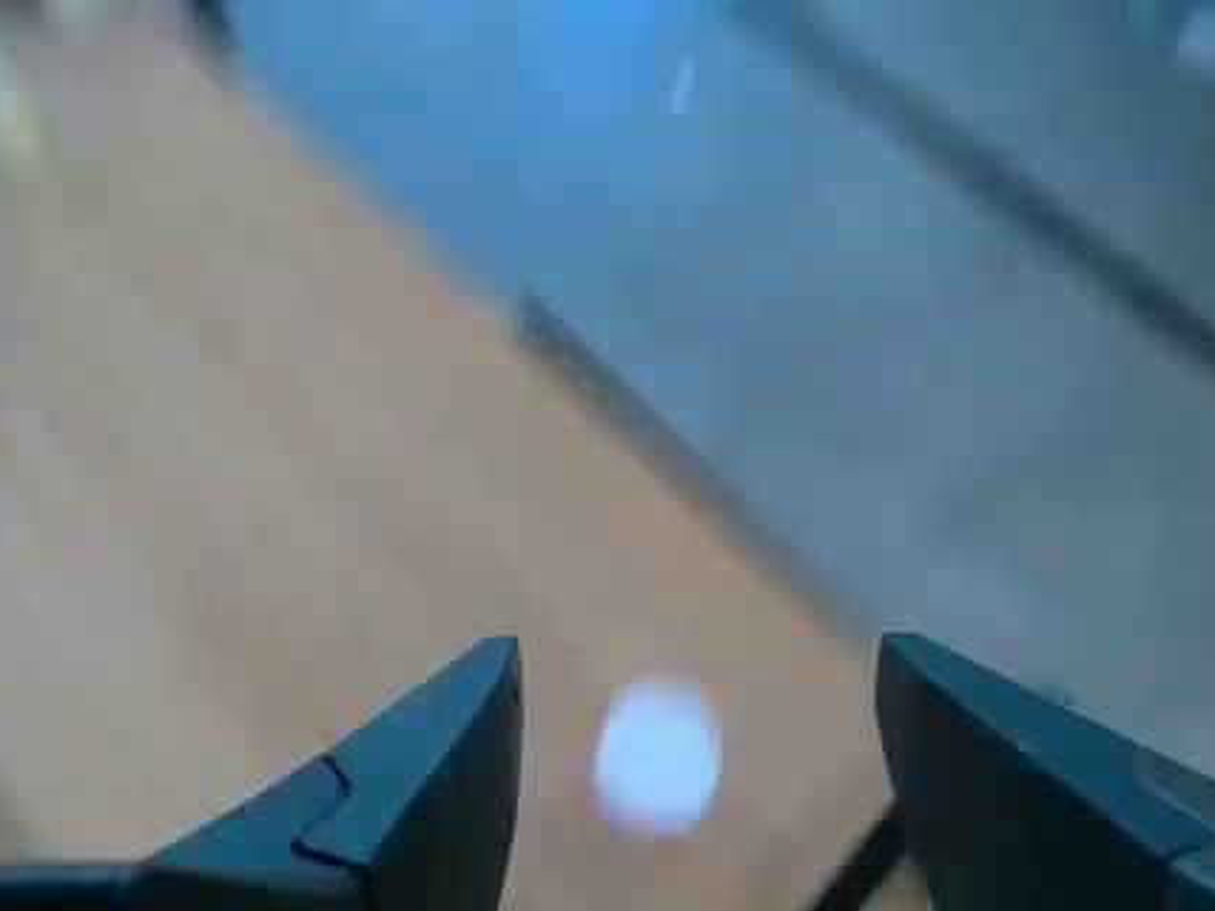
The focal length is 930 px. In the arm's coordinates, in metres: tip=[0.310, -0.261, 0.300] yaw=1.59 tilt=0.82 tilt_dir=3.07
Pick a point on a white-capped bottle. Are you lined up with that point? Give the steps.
White-capped bottle: at (655, 755)
Where the gripper would land if lowered vertically: (608, 837)
Offset right in the picture: about 0.013 m
Offset up in the picture: about 0.023 m
Picture right, in the arm's axes = (cos(yaw), sin(yaw)) = (cos(1.59), sin(1.59)) = (-0.019, 1.000)
Picture up, in the arm's axes = (-sin(yaw), cos(yaw)) = (-1.000, -0.019)
Move = offset right * picture right + offset up * picture up = 0.013 * (-0.019, 1.000) + 0.023 * (-1.000, -0.019) = (-0.023, 0.013) m
Goal = tip + move = (0.310, -0.261) + (-0.023, 0.013) = (0.287, -0.248) m
Length of the move = sqrt((-0.023)^2 + 0.013^2) = 0.026 m
Lined up (within 0.02 m)? 0.026 >= 0.02, so no
